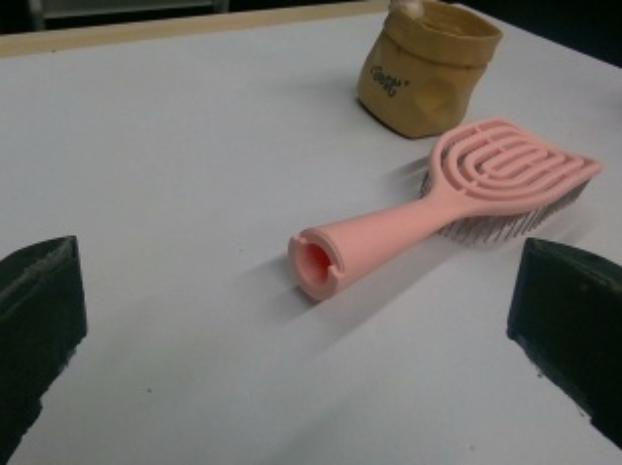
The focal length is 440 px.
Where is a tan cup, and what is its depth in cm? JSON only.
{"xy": [431, 55], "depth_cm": 28.4}
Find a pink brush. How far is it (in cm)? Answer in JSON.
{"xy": [504, 178], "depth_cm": 24.5}
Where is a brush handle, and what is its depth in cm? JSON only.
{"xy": [337, 250], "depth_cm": 17.6}
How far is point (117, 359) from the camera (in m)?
0.168
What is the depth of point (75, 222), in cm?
21.6
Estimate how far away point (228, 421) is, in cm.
15.7
